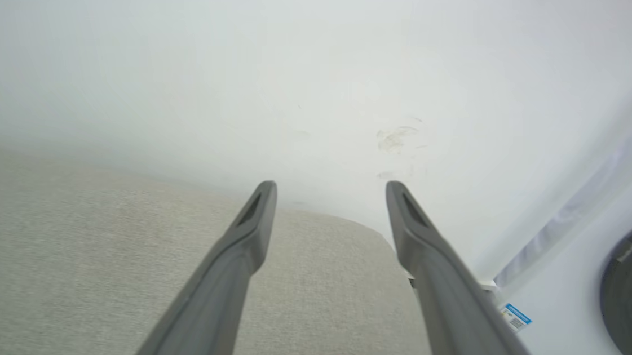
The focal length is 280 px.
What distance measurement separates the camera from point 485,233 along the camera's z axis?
742 mm

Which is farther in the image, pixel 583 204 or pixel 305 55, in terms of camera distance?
pixel 583 204

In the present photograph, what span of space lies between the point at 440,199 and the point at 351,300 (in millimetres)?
428

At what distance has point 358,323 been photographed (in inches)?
12.85

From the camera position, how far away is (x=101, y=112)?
53.4 centimetres

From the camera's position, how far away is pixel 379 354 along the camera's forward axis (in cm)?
30.3

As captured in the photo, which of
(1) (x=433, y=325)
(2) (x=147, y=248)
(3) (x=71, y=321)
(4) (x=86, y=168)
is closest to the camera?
(1) (x=433, y=325)

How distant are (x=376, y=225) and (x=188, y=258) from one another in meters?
0.496

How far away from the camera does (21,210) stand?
1.022ft

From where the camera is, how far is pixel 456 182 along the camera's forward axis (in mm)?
646

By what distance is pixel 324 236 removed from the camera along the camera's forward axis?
437 mm

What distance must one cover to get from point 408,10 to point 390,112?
18.0 centimetres

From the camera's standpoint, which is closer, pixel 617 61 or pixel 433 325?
pixel 433 325

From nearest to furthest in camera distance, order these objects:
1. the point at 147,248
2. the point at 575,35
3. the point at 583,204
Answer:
the point at 147,248 < the point at 575,35 < the point at 583,204

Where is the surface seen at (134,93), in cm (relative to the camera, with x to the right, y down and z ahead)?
(-33.6, -15.5, 51.6)

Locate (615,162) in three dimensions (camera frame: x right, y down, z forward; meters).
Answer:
(0.698, -0.035, 0.588)

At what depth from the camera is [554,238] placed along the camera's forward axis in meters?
0.679

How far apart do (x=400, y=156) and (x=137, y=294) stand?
1.687ft

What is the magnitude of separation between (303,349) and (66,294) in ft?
0.751

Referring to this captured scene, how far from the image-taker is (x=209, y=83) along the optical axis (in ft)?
1.671

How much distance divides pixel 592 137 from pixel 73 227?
0.964 meters

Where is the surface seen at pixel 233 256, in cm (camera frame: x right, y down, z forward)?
(-2.3, 2.2, 7.7)

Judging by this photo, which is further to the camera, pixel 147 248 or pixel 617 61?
pixel 617 61
